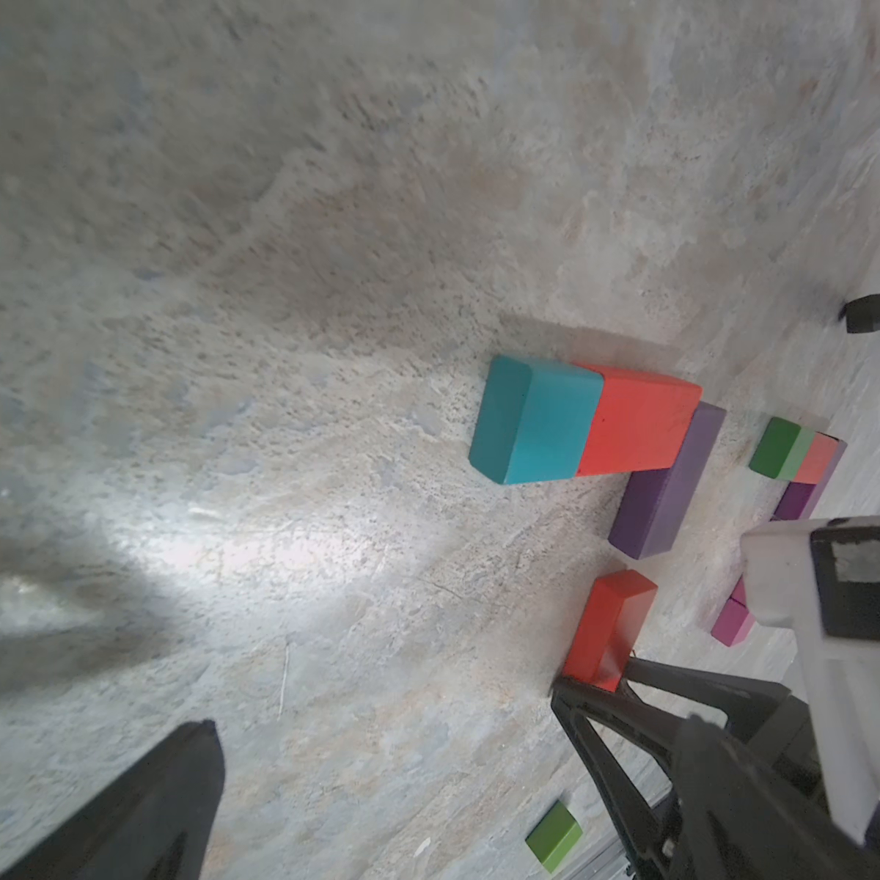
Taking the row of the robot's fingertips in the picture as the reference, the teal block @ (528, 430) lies above it.
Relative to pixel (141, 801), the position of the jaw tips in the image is higher.
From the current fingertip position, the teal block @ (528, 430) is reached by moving 1.9 cm right, 3.9 cm up and 5.2 cm forward.
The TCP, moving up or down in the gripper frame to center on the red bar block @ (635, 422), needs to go 2.9 cm up.
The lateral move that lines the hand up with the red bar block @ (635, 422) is 5.7 cm right.
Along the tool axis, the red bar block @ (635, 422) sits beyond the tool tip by 7.9 cm.
